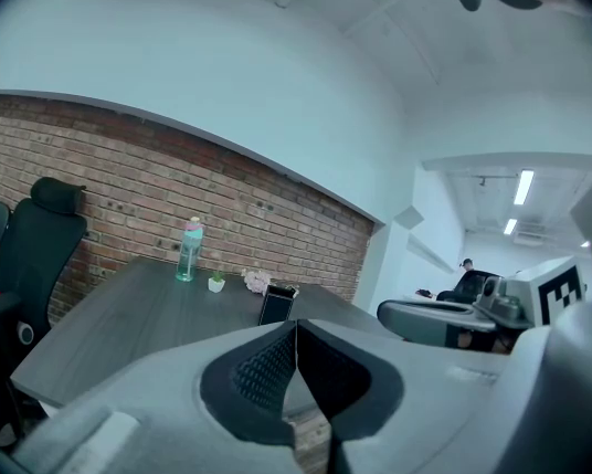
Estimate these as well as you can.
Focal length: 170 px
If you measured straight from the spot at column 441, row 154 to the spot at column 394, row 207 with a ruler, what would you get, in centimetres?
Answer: 70.5 cm.
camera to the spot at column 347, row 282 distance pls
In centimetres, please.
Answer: 146.3 cm.
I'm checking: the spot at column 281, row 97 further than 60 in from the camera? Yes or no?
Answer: No.
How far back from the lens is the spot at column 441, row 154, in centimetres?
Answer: 116.7 cm.
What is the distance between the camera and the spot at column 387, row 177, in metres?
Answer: 1.383 m.
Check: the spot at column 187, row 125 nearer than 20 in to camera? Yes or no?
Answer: No.
